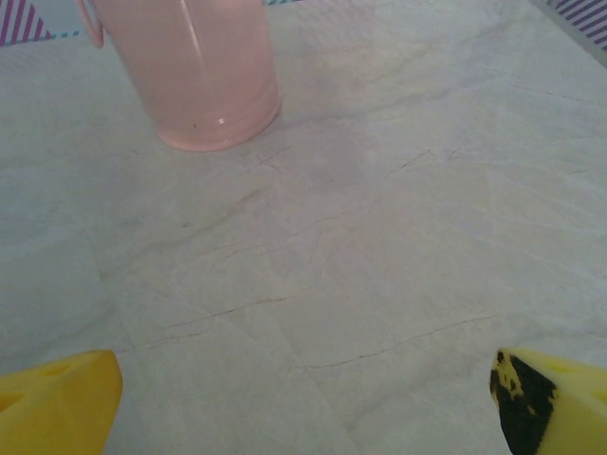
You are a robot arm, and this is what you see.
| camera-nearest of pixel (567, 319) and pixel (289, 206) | pixel (567, 319) |
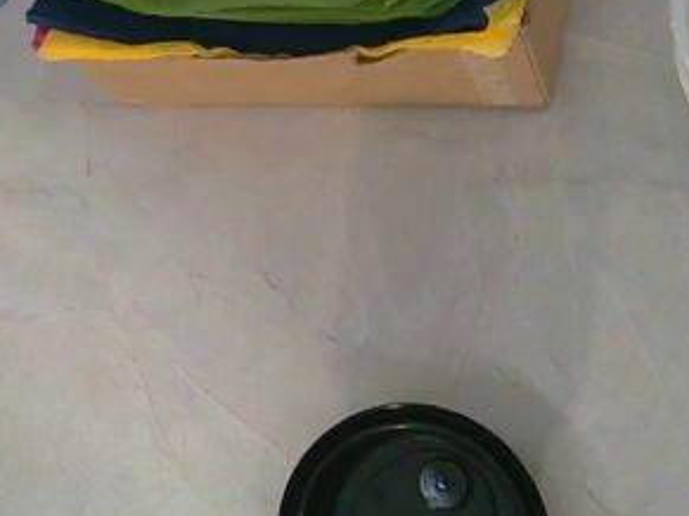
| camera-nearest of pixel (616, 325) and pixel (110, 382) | pixel (616, 325) |
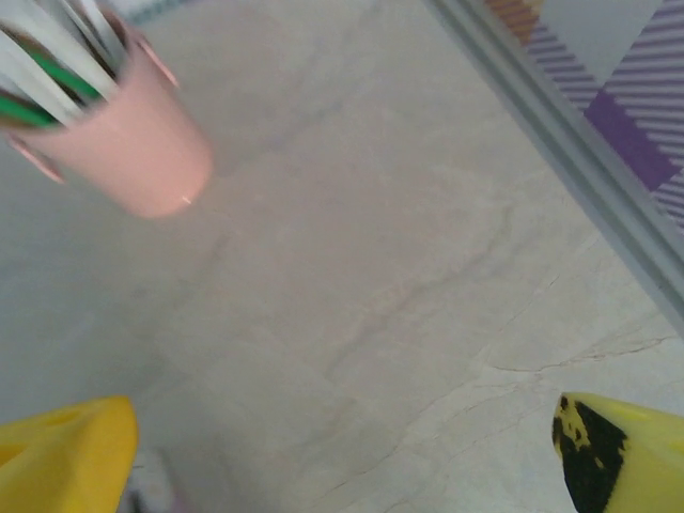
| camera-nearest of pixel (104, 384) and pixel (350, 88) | pixel (104, 384) |
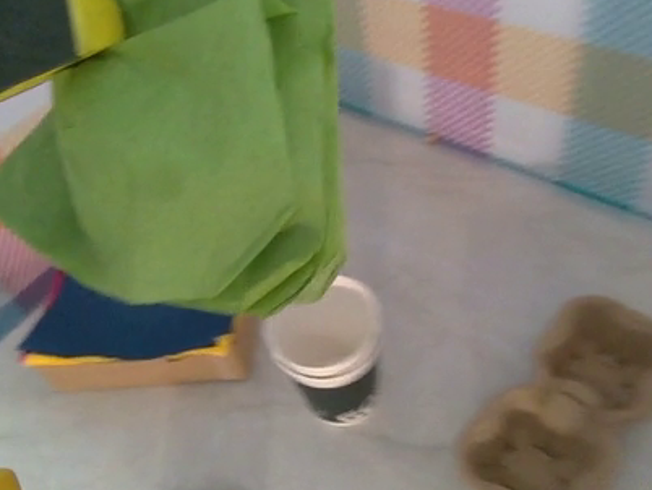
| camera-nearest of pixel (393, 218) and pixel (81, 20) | pixel (81, 20) |
